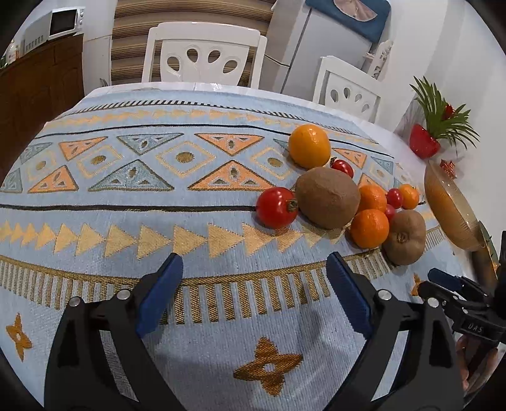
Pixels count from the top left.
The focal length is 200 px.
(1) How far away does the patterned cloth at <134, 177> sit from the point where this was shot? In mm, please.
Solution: Around 157mm.
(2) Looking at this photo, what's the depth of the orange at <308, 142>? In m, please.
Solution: I'd estimate 0.20m.
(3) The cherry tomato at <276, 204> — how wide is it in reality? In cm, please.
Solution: About 3cm across.
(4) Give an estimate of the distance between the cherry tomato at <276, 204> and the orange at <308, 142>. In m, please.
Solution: Estimated: 0.10m.
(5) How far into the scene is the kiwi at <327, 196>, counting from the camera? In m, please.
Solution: The camera is 0.15m from the kiwi at <327, 196>.
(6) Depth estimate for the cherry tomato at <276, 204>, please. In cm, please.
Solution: About 14cm from the camera.
